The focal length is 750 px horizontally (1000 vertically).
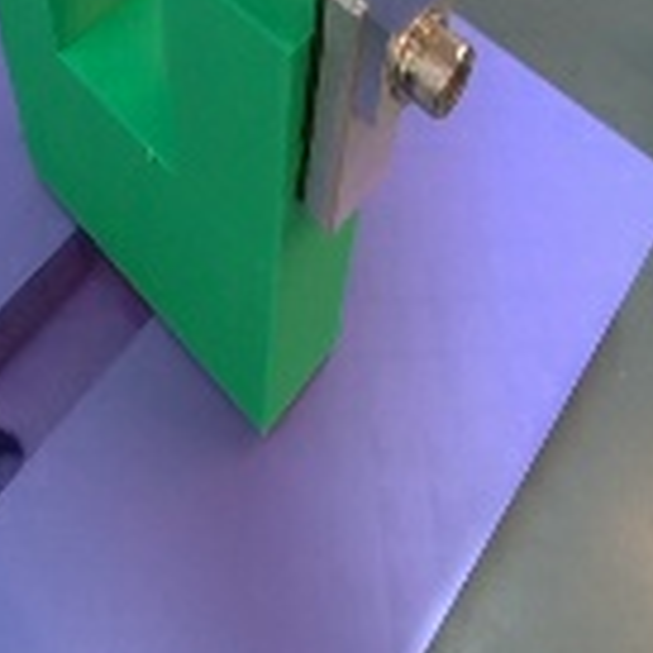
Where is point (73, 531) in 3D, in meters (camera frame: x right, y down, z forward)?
(-0.064, 0.039, 0.185)

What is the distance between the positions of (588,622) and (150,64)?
0.182m

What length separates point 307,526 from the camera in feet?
0.631

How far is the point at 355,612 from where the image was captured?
0.185 metres

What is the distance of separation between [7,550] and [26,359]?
5.6 centimetres

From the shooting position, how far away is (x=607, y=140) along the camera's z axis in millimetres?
251

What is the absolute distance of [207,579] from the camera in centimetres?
18.5

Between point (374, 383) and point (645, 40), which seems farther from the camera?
point (645, 40)

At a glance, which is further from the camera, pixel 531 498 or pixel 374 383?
pixel 531 498

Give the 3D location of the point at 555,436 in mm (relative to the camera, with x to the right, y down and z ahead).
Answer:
(77, 28, 269)

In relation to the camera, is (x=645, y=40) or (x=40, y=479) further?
(x=645, y=40)

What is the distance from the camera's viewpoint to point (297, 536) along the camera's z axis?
0.627 ft

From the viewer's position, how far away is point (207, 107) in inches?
5.36

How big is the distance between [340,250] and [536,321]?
0.075 metres

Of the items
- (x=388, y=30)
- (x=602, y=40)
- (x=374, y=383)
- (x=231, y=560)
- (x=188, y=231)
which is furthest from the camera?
(x=602, y=40)

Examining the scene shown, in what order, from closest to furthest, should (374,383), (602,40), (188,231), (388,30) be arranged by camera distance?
(388,30) < (188,231) < (374,383) < (602,40)

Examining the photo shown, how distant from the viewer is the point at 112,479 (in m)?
0.191

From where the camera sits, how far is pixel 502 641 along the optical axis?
0.790 feet

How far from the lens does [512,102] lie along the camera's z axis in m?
0.254

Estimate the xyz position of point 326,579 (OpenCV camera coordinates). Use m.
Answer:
(0.000, 0.046, 0.188)

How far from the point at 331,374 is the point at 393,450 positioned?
0.074ft

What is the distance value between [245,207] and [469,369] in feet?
0.304

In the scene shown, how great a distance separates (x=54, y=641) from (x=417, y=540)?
0.090 metres
